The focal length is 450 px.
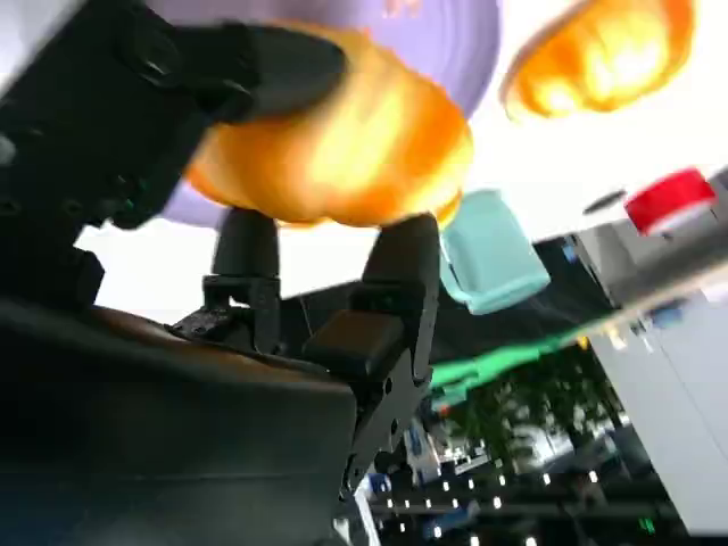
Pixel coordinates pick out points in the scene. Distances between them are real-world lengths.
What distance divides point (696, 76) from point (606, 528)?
16.398ft

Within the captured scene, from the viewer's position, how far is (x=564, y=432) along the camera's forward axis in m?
3.587

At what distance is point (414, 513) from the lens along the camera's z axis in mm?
4650

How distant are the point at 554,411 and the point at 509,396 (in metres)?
0.371

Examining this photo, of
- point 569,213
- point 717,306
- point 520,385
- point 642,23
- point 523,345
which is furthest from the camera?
point 520,385

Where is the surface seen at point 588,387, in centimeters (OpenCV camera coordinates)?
(177.8, 87.5, 351.3)

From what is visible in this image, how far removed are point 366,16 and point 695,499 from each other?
2.415 meters

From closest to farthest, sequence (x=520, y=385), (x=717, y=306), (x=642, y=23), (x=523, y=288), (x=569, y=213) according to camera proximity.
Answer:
(x=642, y=23) < (x=523, y=288) < (x=569, y=213) < (x=717, y=306) < (x=520, y=385)

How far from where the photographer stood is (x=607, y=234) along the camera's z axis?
1591 mm

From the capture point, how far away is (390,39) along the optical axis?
0.696ft

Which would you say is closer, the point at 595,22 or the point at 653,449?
the point at 595,22

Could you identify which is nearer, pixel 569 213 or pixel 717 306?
pixel 569 213

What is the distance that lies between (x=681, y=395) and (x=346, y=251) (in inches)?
76.88

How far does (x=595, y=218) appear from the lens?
1.994ft

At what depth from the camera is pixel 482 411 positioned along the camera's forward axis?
391.8cm

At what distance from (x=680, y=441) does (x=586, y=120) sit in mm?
2047

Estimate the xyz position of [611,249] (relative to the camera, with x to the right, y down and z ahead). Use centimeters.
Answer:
(88.5, -9.9, 158.7)

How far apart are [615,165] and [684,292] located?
1.372 meters

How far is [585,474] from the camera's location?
4328 millimetres

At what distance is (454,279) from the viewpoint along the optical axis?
1.327 feet

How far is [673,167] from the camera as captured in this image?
527 mm

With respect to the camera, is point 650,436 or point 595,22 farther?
point 650,436

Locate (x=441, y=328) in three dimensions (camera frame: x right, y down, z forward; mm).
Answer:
(152, 100, 875)
